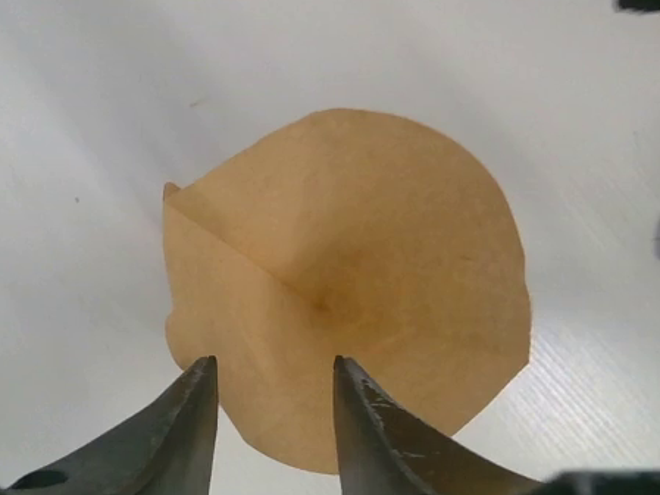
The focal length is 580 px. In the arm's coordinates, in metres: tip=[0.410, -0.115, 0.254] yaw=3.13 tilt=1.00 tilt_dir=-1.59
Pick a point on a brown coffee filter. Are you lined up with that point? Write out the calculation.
Brown coffee filter: at (356, 235)
Spot straight below the gripper: (275, 367)
Offset right in the image ≈ 0.030 m
Offset up in the image ≈ 0.047 m
Image right, in the arm's axes = (cos(yaw), sin(yaw)) = (cos(3.13), sin(3.13)) = (-1.000, 0.012)
Image up, in the arm's axes = (-sin(yaw), cos(yaw)) = (-0.012, -1.000)
Move = offset right * image right + offset up * image up = 0.030 * (-1.000, 0.012) + 0.047 * (-0.012, -1.000) = (-0.031, -0.047) m
New position = tip + move = (0.410, -0.115) + (-0.031, -0.047) = (0.379, -0.162) m
Length of the move = sqrt((-0.031)^2 + (-0.047)^2) = 0.056 m
Lined up (within 0.02 m)? 0.056 >= 0.02, so no
